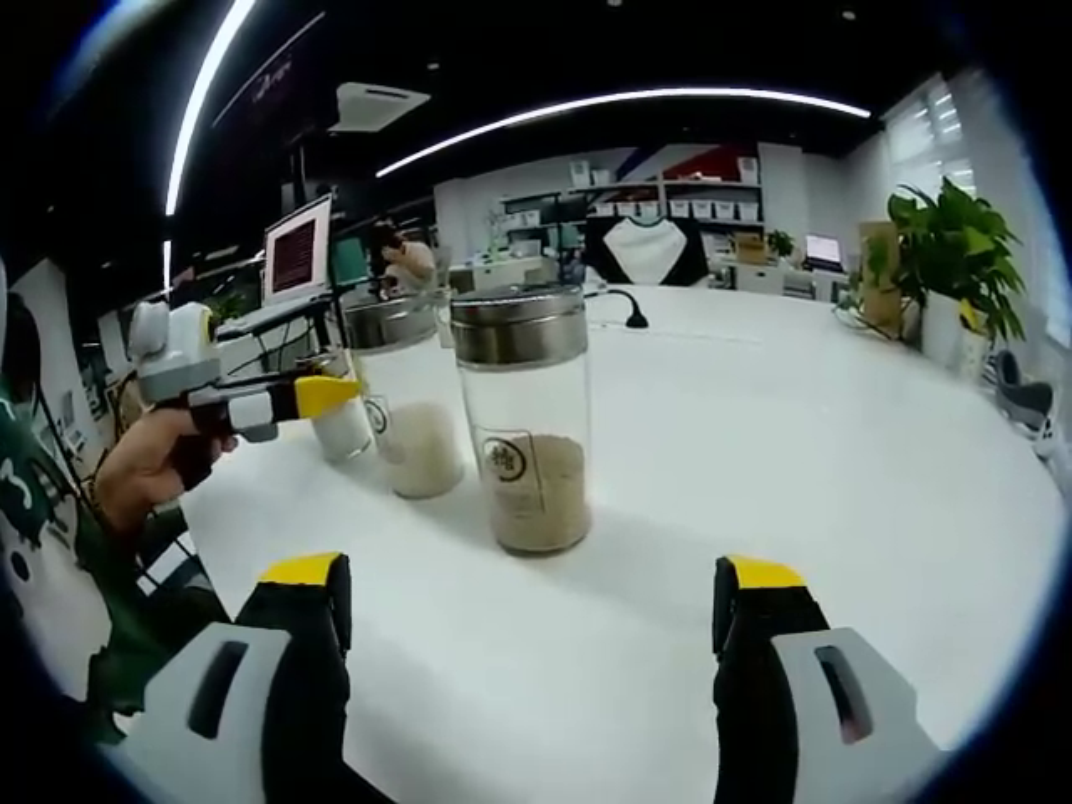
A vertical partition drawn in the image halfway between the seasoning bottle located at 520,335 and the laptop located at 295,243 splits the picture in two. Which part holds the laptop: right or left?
left
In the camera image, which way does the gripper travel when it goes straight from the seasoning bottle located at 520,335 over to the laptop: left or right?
left
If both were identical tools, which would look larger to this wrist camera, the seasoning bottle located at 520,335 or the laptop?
the seasoning bottle
